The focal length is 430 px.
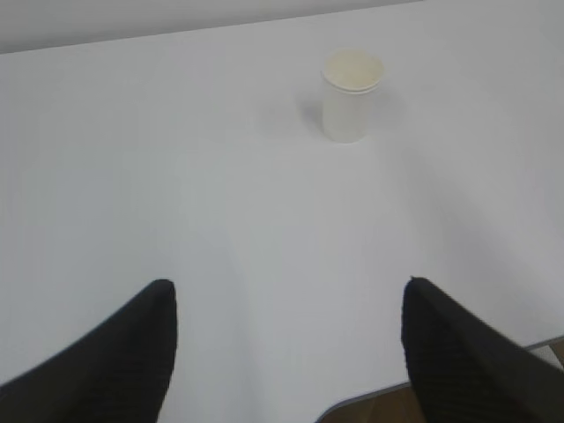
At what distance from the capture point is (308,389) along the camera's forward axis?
1.105 ft

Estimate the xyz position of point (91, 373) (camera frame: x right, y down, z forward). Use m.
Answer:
(-0.033, 0.031, 0.076)

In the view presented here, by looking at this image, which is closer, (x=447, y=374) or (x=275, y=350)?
(x=447, y=374)

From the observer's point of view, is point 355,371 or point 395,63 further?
point 395,63

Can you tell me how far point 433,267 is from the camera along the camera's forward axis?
405 mm

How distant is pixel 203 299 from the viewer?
38.3cm

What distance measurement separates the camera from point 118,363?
0.084 m

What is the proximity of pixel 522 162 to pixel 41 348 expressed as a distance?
20.12 inches

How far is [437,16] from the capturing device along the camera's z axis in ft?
2.269

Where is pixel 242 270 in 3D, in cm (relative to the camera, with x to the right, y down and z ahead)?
(-3.6, 6.8, 40.1)

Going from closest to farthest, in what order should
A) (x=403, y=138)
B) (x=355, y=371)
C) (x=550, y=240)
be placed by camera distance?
(x=355, y=371) → (x=550, y=240) → (x=403, y=138)

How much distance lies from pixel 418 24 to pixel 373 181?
34.2cm

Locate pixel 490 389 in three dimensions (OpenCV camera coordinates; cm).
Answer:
(3.6, 3.3, 7.6)

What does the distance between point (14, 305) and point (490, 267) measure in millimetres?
427

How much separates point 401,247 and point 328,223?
0.074 meters

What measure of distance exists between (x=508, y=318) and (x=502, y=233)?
0.091 m

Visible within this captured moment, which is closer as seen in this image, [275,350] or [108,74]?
[275,350]

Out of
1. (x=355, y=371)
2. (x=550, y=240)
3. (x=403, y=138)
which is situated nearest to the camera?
(x=355, y=371)

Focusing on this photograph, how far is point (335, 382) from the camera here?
13.41 inches

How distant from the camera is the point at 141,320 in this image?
0.095 m

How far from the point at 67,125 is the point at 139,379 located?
0.503 meters

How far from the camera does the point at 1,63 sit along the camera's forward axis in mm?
600

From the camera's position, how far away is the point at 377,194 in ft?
1.513
